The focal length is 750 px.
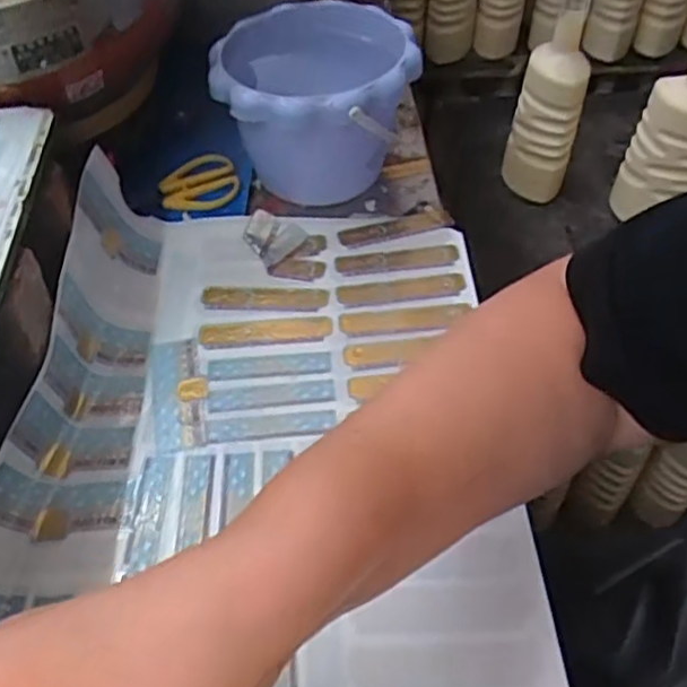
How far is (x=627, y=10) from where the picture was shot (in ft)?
4.237

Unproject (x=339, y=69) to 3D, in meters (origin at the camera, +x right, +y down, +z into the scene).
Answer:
(-0.004, -0.232, 0.634)

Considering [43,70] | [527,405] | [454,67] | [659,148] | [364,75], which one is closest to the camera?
[527,405]

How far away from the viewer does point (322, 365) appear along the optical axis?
19.74 inches

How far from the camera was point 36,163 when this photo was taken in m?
0.437

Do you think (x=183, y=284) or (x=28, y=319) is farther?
(x=183, y=284)

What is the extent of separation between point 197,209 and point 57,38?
0.172 meters

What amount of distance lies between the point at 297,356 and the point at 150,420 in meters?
0.107

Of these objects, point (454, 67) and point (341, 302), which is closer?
point (341, 302)

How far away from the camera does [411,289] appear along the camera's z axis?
54.6 cm

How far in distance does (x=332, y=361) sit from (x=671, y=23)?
1156 mm

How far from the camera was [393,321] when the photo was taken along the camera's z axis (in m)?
0.527

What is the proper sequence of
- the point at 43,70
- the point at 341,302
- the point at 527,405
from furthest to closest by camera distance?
the point at 341,302, the point at 43,70, the point at 527,405

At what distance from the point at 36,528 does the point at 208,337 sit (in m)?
0.170

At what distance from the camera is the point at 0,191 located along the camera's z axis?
0.419 meters

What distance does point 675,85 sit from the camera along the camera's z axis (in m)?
0.861

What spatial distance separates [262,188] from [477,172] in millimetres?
555

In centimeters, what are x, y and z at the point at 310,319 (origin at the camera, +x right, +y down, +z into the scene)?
(-2.4, -1.7, 53.0)

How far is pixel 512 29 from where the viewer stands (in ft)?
4.447

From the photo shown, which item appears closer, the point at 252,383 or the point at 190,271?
the point at 252,383

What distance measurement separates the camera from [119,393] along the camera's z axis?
1.612ft

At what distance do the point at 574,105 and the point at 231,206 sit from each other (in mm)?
516

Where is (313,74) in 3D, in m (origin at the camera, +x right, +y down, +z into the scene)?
(-0.026, -0.233, 0.643)
